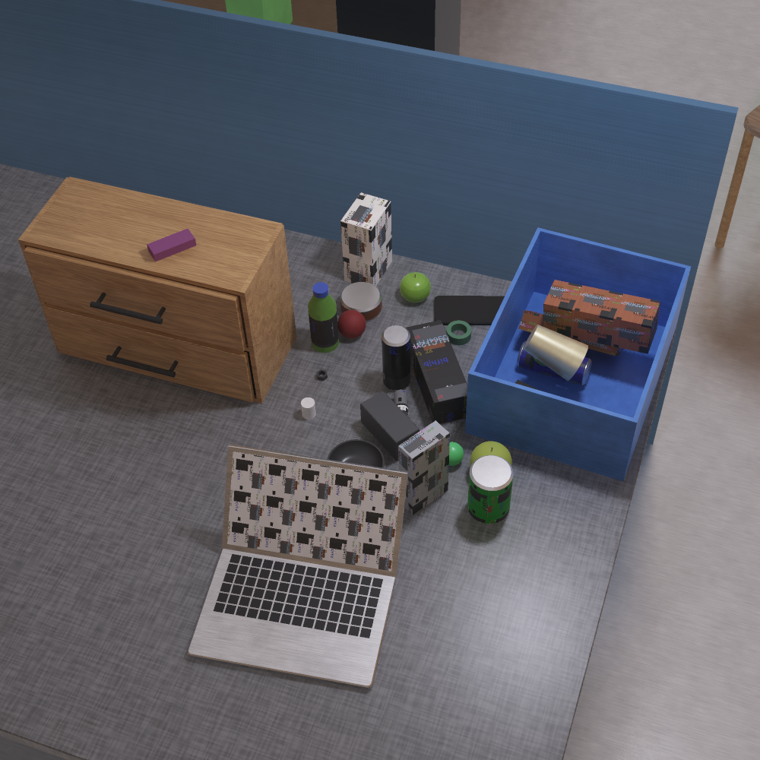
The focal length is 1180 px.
Q: Check whether the distance from the camera to the block at [387, 422] exceeds 100 cm.
A: Yep
Q: In terms of distance to the camera, which is greater: the point at [337, 236] or the can at [362, 299]? Answer in a sentence.
A: It's the point at [337, 236].
Q: What depth does the camera see the phone at [467, 308] at? Round it. Tell me briefly.
A: Depth: 238 cm.
Q: Is it the point at [663, 277] or the point at [673, 374] that's closer to the camera? Answer in a sentence.
A: I'd say the point at [663, 277].
Q: Tell me the distance from the camera to the ball at [351, 324]. Round it. Answer in a sentence.
A: The depth is 230 cm.
Q: Please estimate how far the point at [337, 236] lies from the ball at [351, 324]. Round it. Answer in a sentence.
A: It comes to 65 cm.
